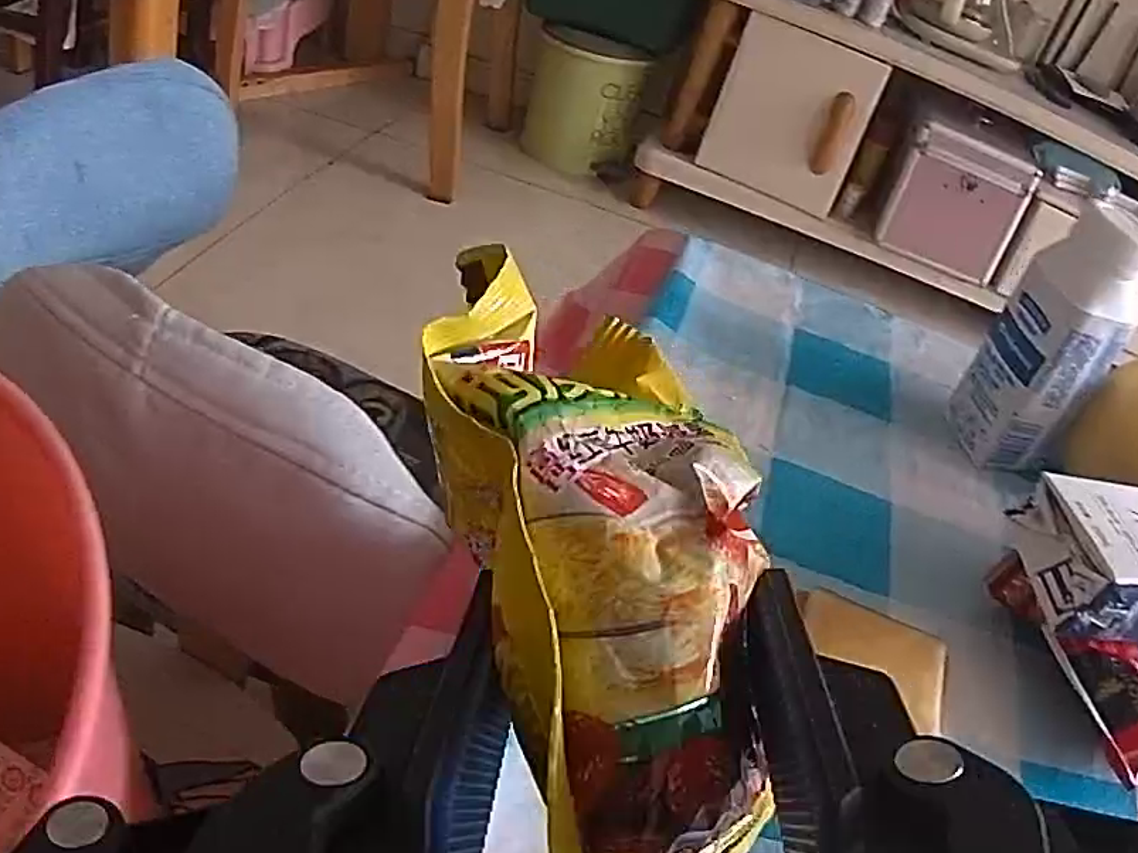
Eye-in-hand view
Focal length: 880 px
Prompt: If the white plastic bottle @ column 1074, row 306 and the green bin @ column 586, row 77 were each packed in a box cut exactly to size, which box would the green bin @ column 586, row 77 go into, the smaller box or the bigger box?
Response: the bigger box

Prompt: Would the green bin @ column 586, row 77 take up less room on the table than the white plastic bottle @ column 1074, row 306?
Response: no

